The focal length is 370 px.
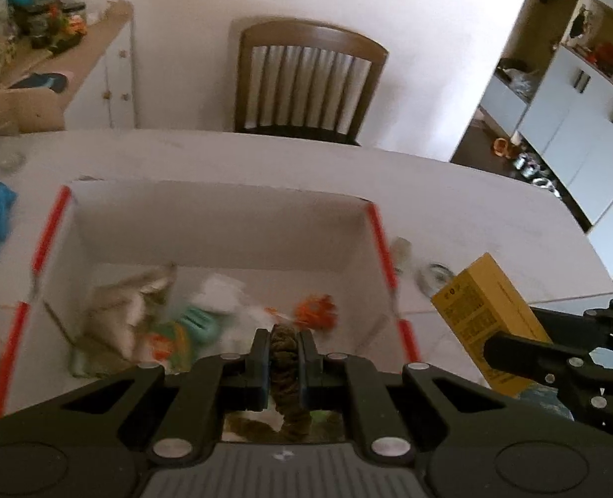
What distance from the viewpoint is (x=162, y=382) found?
0.09 m

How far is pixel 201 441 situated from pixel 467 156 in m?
2.62

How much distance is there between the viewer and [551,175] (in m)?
2.20

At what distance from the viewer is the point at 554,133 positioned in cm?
206.5

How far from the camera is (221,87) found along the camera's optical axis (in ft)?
3.63

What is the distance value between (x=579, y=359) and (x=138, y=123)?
4.311 feet

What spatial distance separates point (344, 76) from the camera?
1.09 metres

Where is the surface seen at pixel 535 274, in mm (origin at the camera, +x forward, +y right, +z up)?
(497, 356, -39)

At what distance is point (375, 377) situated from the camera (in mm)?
91

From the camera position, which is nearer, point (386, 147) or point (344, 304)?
point (344, 304)

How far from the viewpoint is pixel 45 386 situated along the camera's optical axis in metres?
0.22

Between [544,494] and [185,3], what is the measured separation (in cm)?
117.6

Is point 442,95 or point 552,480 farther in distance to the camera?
point 442,95

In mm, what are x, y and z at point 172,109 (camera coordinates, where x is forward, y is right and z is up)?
(1128, -443, 468)

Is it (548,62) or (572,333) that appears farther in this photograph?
(548,62)

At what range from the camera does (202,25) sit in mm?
930

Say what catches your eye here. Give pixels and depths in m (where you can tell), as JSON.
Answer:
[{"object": "carton", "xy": [480, 311], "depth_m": 0.171}, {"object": "open cardboard box", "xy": [217, 227], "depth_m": 0.335}, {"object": "table", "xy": [485, 207], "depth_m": 0.572}, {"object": "brown braided cord", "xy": [286, 391]}, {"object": "crumpled bag", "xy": [127, 311], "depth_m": 0.266}, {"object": "wooden chair", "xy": [311, 78], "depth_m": 1.085}]

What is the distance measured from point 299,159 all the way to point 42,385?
43.8 centimetres
